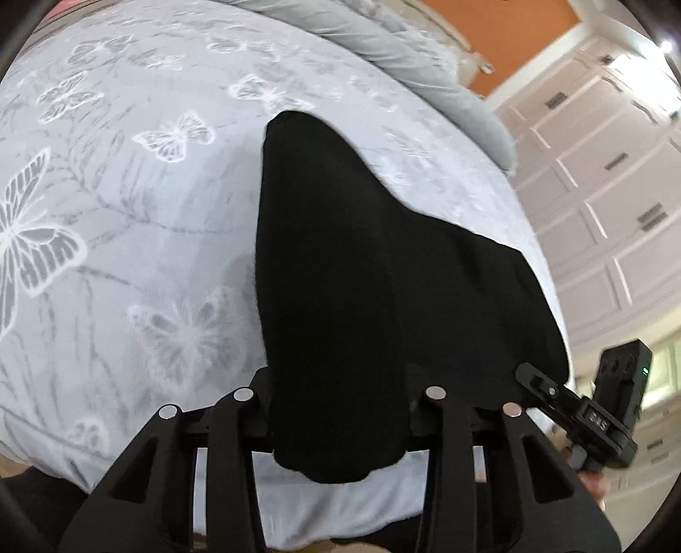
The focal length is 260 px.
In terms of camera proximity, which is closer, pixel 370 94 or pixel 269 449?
pixel 269 449

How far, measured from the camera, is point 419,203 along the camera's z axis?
1.103 feet

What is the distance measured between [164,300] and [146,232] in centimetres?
5.1

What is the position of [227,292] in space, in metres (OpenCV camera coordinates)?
(-0.070, 0.010, 0.155)

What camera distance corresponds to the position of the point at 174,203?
15.7 cm

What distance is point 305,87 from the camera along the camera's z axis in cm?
33.3

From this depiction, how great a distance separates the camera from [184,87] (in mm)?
204

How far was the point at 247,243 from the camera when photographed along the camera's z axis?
0.18 meters

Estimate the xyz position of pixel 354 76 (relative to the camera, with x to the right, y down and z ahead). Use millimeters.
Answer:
(38, -477, 491)

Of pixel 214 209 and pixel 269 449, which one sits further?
pixel 214 209

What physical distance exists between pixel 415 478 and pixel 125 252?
0.27 meters

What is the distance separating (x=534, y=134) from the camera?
1427 mm

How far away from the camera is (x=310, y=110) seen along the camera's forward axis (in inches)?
11.91

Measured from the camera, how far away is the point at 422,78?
0.72 metres

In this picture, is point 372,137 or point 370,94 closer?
point 372,137

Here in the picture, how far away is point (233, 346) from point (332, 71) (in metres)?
0.57

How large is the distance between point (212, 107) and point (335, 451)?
0.31 meters
